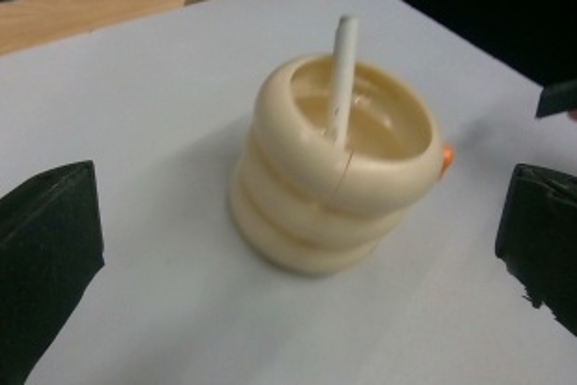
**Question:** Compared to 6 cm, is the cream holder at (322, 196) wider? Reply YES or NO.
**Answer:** YES

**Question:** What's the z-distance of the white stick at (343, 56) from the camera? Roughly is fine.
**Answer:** around 21 cm

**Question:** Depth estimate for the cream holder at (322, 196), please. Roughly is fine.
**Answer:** around 19 cm

